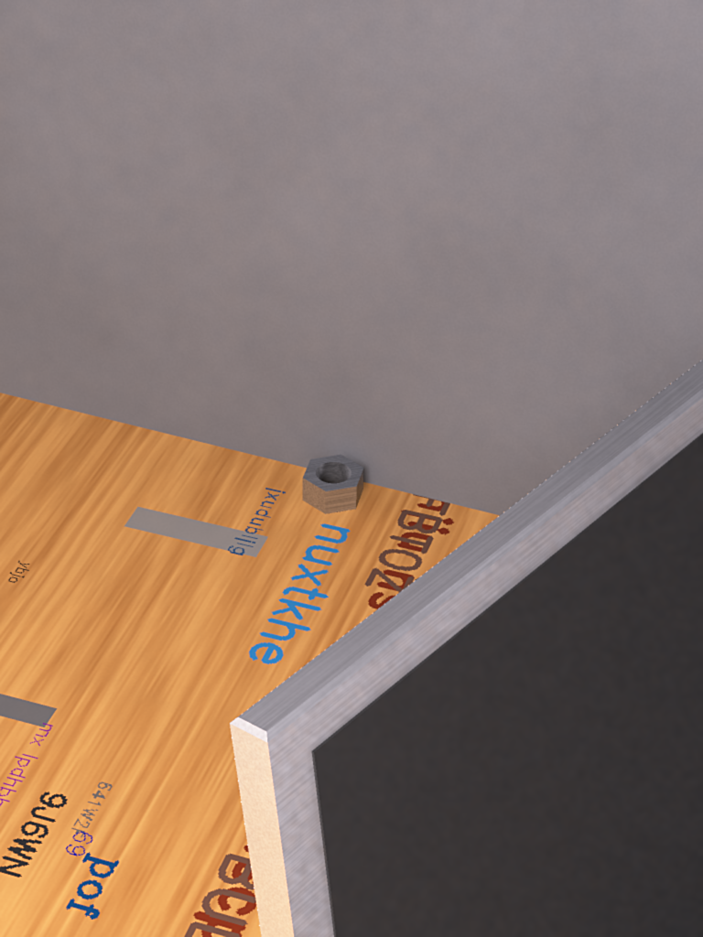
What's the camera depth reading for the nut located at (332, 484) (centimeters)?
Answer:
Around 66.2 centimetres.
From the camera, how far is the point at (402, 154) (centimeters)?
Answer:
Around 59.8 centimetres.
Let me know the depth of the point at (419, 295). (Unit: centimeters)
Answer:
Around 62.6 centimetres.
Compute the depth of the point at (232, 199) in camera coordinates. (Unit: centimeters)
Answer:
Around 63.1 centimetres.
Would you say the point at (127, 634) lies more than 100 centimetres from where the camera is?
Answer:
No.
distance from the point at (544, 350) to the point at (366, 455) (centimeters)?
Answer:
Around 8.4 centimetres.
